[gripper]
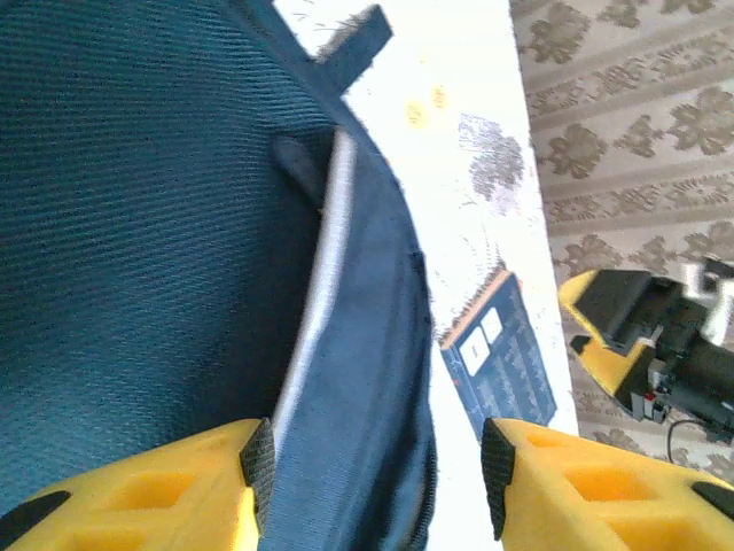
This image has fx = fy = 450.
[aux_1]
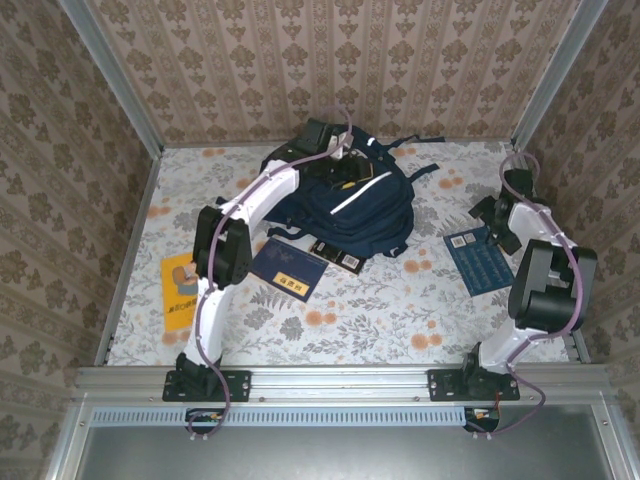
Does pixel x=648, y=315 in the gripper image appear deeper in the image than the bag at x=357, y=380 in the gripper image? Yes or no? Yes.
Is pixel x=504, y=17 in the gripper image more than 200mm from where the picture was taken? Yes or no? Yes.
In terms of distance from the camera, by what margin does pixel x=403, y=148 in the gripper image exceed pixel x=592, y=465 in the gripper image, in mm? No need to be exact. 280mm.
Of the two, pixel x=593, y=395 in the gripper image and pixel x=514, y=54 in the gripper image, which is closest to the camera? Pixel x=514, y=54 in the gripper image.
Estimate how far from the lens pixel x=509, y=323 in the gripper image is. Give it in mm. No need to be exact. 436mm.
